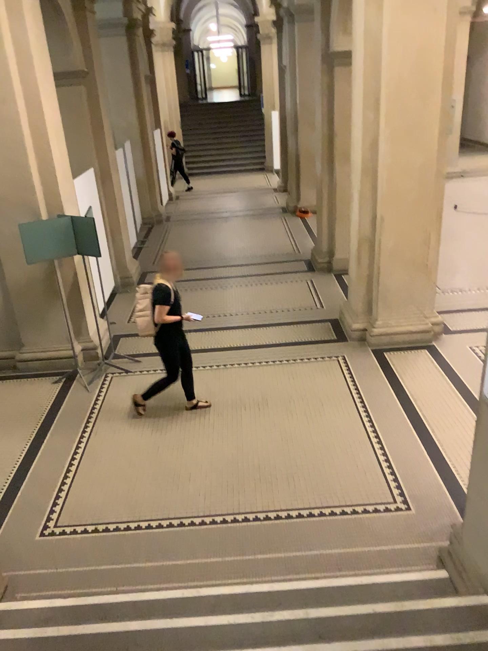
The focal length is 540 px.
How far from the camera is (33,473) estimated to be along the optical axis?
15.0ft

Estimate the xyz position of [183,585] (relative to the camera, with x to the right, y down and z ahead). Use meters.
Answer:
(-0.37, 1.65, 3.35)

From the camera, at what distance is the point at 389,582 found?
10.6ft

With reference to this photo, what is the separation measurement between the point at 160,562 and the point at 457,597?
1869 mm

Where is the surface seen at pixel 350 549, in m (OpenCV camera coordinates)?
(0.73, 1.56, 3.65)

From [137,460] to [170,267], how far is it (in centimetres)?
171

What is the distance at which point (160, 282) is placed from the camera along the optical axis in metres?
4.77

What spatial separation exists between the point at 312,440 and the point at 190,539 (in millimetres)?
1448

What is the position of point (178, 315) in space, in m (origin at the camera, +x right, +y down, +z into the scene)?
(-0.58, -0.03, 4.82)

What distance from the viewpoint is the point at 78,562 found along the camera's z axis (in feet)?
12.2

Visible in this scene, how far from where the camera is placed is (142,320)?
15.7ft

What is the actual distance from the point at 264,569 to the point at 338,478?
3.57ft

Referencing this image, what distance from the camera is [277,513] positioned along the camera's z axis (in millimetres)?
4012

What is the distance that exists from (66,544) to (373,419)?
110 inches

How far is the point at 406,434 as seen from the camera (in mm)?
4754

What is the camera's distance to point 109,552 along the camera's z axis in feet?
12.4

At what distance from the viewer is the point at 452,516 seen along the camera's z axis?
3.86 meters
